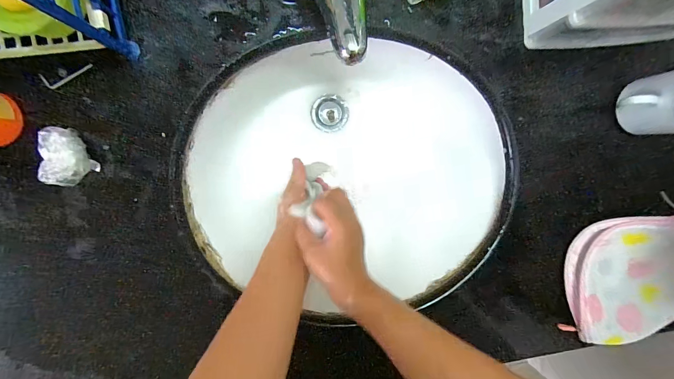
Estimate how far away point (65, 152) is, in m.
0.30
